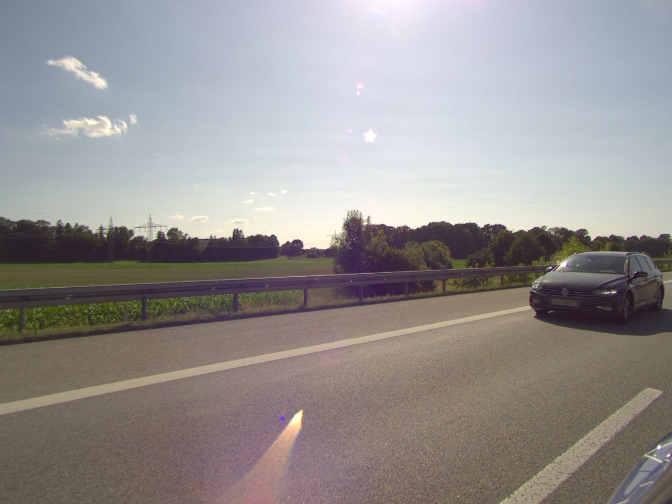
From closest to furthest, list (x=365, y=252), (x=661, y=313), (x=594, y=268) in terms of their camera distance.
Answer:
(x=661, y=313) < (x=594, y=268) < (x=365, y=252)

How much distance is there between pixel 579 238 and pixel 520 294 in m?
22.6

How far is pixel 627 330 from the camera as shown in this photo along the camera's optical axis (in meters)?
7.77

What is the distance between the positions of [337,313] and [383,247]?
106 ft

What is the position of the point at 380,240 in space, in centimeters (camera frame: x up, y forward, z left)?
(121, 4365, -464)

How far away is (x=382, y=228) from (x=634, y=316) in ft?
124

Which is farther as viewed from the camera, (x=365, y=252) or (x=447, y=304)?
(x=365, y=252)

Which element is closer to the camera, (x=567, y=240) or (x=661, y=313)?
(x=661, y=313)

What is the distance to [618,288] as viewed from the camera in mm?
8805

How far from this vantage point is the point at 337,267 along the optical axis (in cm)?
4336

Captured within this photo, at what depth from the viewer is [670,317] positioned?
9.27 meters

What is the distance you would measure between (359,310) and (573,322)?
4369 millimetres

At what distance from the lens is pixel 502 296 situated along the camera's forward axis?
497 inches

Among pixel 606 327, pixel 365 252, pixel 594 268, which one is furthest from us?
pixel 365 252

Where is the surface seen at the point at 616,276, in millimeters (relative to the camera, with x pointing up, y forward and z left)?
(-480, 8917, -5832)

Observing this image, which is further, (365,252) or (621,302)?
(365,252)

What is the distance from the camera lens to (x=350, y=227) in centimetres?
4191

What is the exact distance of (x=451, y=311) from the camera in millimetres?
9772

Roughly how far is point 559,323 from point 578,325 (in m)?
0.31

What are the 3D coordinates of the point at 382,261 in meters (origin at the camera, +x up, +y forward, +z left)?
(-0.90, 43.21, -4.83)

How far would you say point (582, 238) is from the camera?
105ft

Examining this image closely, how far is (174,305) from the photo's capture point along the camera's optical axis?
23.3 metres

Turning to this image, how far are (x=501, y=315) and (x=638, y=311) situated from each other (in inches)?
137
